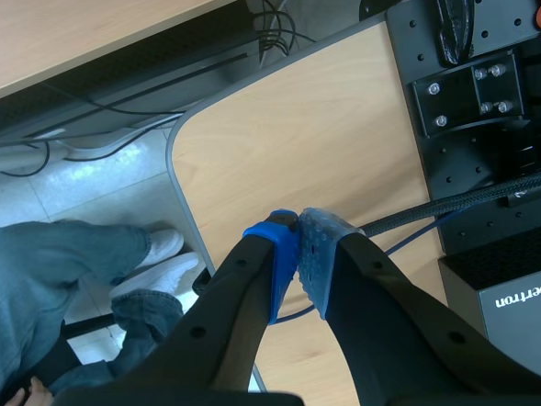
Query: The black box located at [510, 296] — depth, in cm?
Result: The black box located at [510, 296] has a depth from the camera of 31.8 centimeters.
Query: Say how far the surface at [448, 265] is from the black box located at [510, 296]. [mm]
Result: The surface at [448, 265] and the black box located at [510, 296] are 63 millimeters apart.
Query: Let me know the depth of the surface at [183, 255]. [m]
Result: Along the camera's viewing axis, the surface at [183, 255] is 1.141 meters out.
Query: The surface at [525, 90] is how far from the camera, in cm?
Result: The surface at [525, 90] sits 32.1 centimeters from the camera.
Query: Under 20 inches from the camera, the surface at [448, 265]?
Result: Yes.
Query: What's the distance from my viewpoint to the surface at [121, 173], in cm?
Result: From the lens, the surface at [121, 173] is about 113.4 centimeters away.
